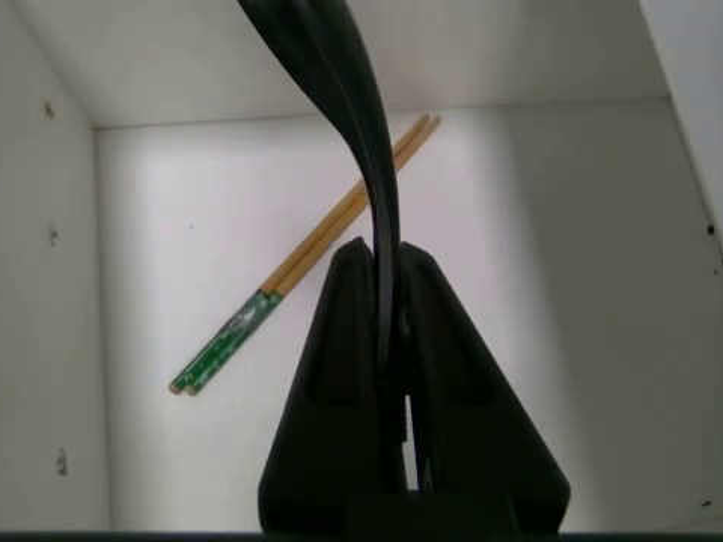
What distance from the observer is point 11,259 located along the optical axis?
0.190 metres

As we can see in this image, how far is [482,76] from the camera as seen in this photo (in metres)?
0.314

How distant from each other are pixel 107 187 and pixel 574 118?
12.67 inches

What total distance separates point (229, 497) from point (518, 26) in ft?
1.013

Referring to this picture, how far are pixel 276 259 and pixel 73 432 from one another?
141 millimetres

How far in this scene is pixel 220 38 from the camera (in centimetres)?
24.5

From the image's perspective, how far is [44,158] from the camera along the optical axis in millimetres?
227

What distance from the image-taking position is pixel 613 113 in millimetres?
362

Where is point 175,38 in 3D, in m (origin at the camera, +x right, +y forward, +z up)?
(-0.093, 0.239, 0.116)

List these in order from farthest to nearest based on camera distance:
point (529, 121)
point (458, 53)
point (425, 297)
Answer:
point (529, 121)
point (458, 53)
point (425, 297)

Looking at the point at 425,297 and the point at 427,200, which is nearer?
the point at 425,297

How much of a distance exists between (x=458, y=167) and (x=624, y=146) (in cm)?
12.7

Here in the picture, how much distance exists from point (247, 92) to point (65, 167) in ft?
0.356

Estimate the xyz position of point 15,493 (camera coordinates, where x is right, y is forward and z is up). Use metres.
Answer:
(-0.126, 0.174, -0.081)

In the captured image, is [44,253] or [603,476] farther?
[603,476]

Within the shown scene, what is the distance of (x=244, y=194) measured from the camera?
30.8 centimetres

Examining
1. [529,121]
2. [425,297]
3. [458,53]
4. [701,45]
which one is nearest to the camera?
[425,297]

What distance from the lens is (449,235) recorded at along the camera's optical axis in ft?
1.063

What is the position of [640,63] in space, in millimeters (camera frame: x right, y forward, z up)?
(185, 326, 137)

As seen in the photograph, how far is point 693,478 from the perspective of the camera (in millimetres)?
309

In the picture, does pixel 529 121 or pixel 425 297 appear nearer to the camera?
pixel 425 297

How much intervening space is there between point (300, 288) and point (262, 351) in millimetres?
44

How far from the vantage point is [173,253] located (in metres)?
0.294
